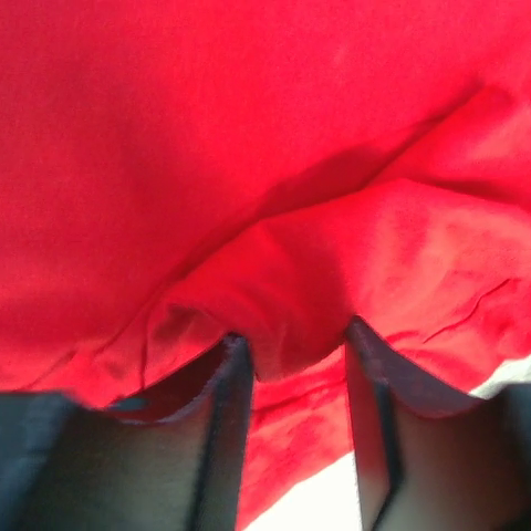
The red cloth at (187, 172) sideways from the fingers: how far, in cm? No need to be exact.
About 3 cm to the left, I think.
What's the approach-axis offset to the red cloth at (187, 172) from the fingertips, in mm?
Approx. 15 mm.
